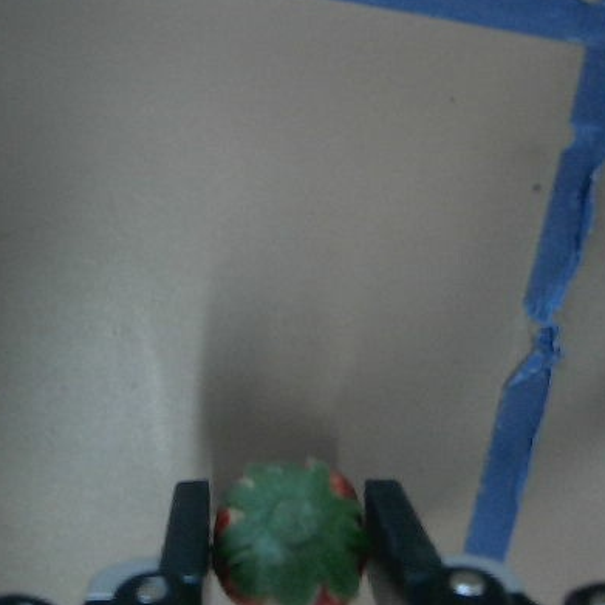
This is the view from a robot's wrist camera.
- What distance is the strawberry at 290,542 from the robot's fingertips? Measure in mm.
- about 27 millimeters
